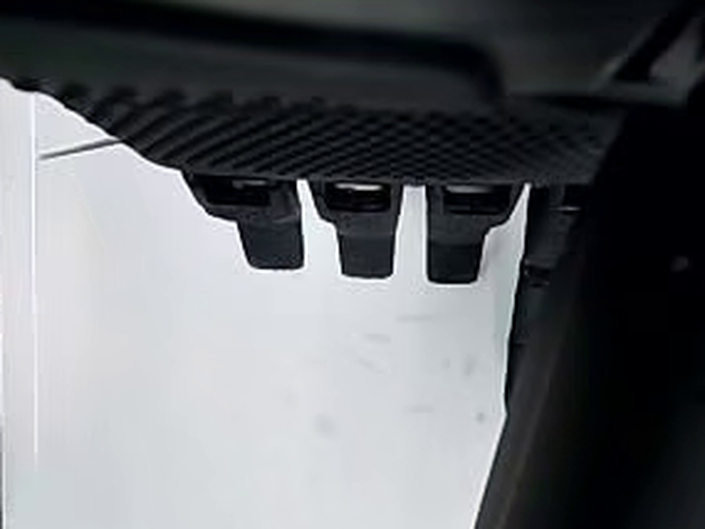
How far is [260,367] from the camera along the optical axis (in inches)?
11.60

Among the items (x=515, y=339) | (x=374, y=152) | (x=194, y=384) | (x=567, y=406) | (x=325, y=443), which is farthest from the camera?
(x=194, y=384)

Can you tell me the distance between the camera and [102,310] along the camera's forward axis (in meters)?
0.45

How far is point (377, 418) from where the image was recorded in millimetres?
232

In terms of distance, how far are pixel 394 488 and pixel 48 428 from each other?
40.5 centimetres

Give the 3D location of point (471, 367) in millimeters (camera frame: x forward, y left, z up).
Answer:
(200, -33, -28)

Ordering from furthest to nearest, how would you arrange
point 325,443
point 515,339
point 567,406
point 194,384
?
point 194,384, point 325,443, point 515,339, point 567,406

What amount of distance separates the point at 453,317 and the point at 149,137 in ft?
0.47

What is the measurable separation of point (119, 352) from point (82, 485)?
0.11 m

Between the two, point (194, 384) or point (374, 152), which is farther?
point (194, 384)

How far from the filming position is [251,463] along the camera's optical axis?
296mm

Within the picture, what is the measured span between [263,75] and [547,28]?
0.064 ft

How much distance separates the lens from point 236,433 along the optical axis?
30.8 centimetres

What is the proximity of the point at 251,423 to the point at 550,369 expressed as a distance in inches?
10.40

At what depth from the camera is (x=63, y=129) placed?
529 mm

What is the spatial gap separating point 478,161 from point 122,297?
1.224 ft

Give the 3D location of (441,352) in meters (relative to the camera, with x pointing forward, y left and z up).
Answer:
(0.211, -0.026, -0.025)

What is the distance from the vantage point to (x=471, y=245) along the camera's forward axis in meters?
0.15

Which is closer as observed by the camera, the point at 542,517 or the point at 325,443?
the point at 542,517

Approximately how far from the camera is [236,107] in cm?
6.6

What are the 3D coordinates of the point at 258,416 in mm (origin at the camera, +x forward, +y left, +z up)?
(294, 37, -61)

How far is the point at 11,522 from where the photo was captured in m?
0.64
